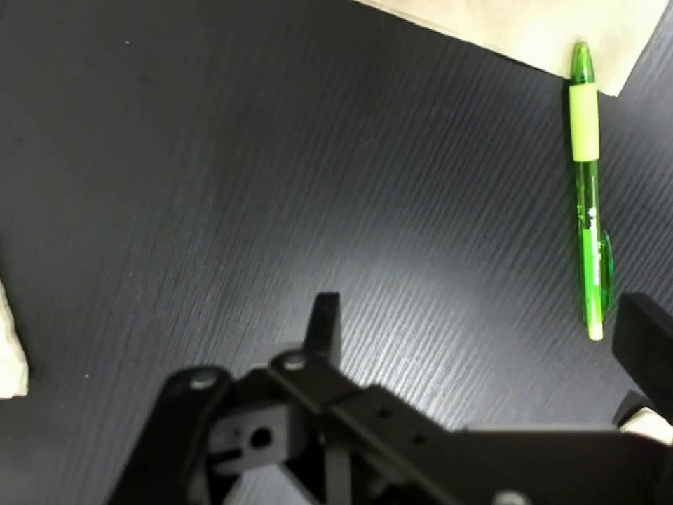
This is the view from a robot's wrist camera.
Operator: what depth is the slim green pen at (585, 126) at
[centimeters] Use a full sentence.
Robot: From where the picture was taken, the slim green pen at (585, 126) is about 21.1 centimeters away.
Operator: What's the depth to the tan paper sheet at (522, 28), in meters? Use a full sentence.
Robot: The tan paper sheet at (522, 28) sits 0.206 meters from the camera.
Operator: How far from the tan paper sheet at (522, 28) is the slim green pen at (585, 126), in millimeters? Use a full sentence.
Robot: Going straight from the slim green pen at (585, 126) to the tan paper sheet at (522, 28) covers 49 millimeters.
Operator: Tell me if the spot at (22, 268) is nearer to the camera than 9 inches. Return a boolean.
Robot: false
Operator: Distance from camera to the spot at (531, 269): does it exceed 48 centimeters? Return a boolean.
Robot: false
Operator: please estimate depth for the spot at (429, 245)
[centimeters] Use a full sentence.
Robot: Along the camera's viewing axis, the spot at (429, 245) is 24.8 centimeters out.
